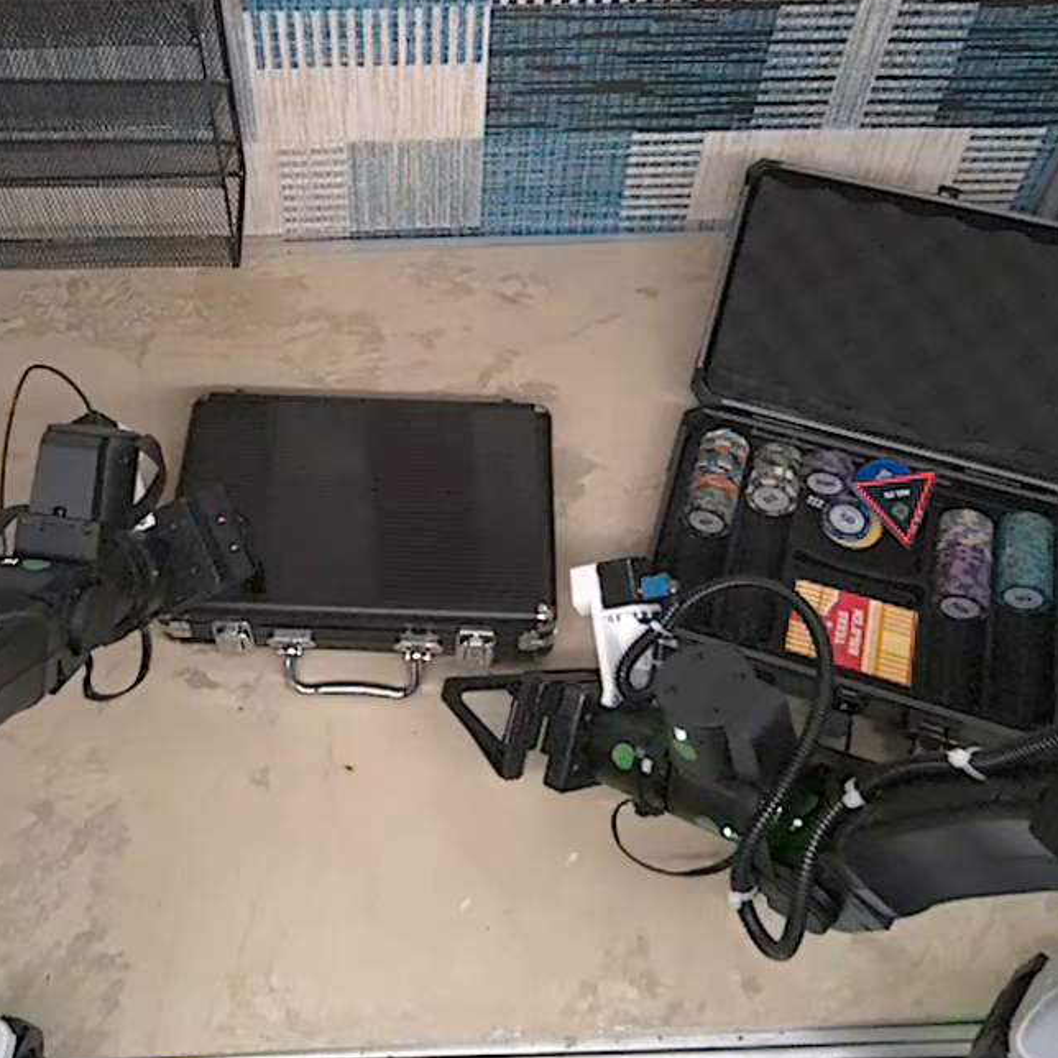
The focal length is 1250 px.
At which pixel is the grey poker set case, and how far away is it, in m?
(892, 439), 1.012 m
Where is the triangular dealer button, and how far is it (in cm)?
(899, 501), 100.0 cm
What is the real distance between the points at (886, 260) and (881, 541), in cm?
23.2
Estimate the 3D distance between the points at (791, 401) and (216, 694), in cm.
52.0
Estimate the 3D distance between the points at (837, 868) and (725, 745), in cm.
8.1
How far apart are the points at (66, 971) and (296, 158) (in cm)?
71.1
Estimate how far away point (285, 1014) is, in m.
0.798
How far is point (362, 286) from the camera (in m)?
1.206
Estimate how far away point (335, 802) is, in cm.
88.0
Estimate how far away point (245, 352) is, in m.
1.158
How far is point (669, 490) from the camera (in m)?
0.999
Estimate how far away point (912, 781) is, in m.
0.629
